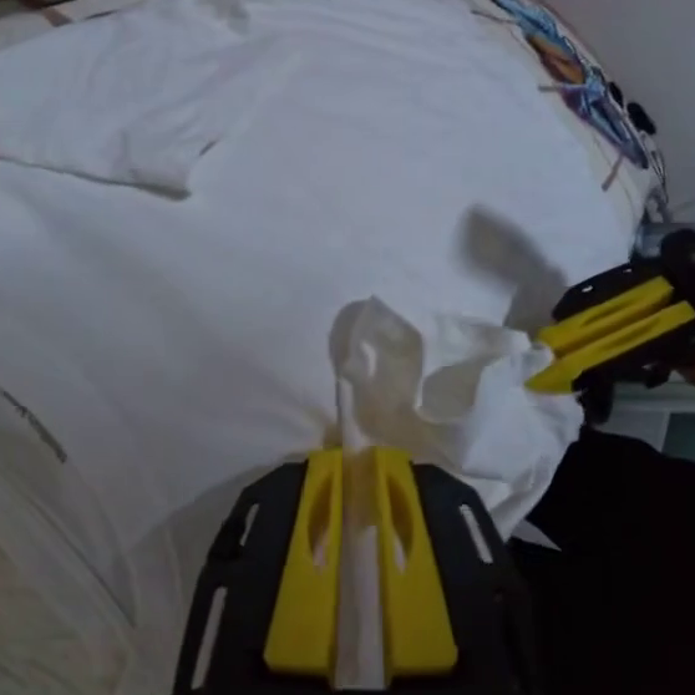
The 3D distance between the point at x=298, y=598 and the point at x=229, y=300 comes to 137 mm.
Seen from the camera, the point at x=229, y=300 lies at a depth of 165 mm.
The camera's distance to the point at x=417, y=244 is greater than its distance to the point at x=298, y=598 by 168 mm.
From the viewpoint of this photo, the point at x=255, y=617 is 55 mm away.
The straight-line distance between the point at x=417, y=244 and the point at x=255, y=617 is 220 mm.
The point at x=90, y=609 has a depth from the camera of 104 mm.
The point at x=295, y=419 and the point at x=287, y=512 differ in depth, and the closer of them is the point at x=287, y=512.
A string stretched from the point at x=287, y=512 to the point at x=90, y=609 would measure 128 mm.
